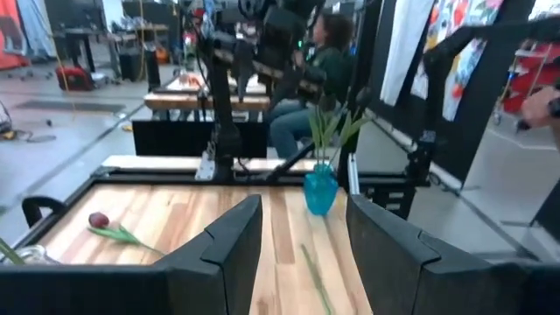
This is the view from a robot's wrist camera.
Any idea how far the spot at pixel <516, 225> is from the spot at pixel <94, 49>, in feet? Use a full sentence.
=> The estimated distance from the spot at pixel <94, 49> to the spot at pixel <516, 225> is 20.6 feet.
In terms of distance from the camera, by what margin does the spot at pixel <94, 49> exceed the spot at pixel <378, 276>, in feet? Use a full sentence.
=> The spot at pixel <94, 49> is more remote from the camera than the spot at pixel <378, 276> by 15.8 feet.
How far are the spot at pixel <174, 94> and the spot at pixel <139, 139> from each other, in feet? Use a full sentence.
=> The straight-line distance between the spot at pixel <174, 94> and the spot at pixel <139, 139> is 1.2 feet.
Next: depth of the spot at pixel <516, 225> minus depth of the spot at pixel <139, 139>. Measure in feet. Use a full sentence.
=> The depth offset of the spot at pixel <516, 225> relative to the spot at pixel <139, 139> is 1.6 feet.
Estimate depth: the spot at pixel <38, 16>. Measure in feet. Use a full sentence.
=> Seen from the camera, the spot at pixel <38, 16> lies at a depth of 14.4 feet.
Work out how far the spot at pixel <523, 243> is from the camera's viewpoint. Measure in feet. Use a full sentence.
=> The spot at pixel <523, 243> is at a depth of 6.7 feet.
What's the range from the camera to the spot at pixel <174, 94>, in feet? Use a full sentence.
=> The camera is separated from the spot at pixel <174, 94> by 6.0 feet.
